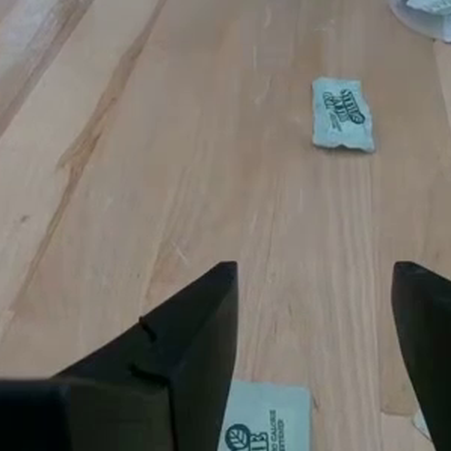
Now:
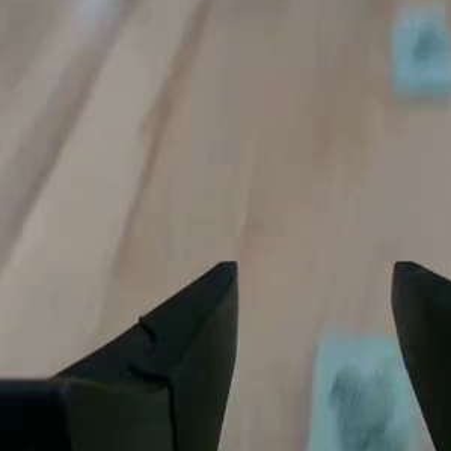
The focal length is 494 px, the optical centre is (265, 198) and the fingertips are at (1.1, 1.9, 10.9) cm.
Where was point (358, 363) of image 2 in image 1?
[256, 411]
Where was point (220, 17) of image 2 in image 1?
[153, 56]
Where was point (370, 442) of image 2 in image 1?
out of view
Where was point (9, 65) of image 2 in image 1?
out of view
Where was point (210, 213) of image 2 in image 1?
[123, 249]
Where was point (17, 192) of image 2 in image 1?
out of view
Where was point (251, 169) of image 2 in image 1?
[169, 207]
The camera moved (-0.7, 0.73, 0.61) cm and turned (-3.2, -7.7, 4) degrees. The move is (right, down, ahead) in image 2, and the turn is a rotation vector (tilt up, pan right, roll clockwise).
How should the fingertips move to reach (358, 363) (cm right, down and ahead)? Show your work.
In image 1: (256, 411)
Lens distortion: small
Corrected for the turn = (256, 411) rotated by (3.2, 7.7, -4) degrees = (336, 378)
Disparity in x = 336 − 358 = -22 px
Pixels from centre = 336 − 265 = 71 px
Depth = (focal length × move right − pixels from centre × move ahead) ÷ disparity = (494 × (-0.7) − 71 × 0.61) ÷ (-22) = (-345.8 − 43.31) ÷ (-22) = -389.11 ÷ (-22) = 17.7 cm
Right of the camera = (x − centre x) × depth ÷ focal length = (358 − 265) × 17.7 ÷ 494 = 3.3 cm
Down from the camera = (y − centre y) × depth ÷ focal length = (363 − 198) × 17.7 ÷ 494 = 5.9 cm
Offset = (right, down, depth) − fingertips = (3.3, 5.9, 17.7) − (1.1, 1.9, 10.9) = (2.2, 4.0, 6.8) cm
Would closing now pinch that exact spot? no
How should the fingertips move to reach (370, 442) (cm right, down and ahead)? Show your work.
In image 1: out of view, so can't triangulate
Depth by eye ≈ 15.7 cm
Right of the camera = (x − centre x) × depth ÷ focal length = (370 − 265) × 15.7 ÷ 494 = 3.3 cm
Down from the camera = (y − centre y) × depth ÷ focal length = (442 − 198) × 15.7 ÷ 494 = 7.8 cm
Offset = (right, down, depth) − fingertips = (3.3, 7.8, 15.7) − (1.1, 1.9, 10.9) = (2.2, 5.9, 4.8) cm
Would closing now pinch that exact spot? no
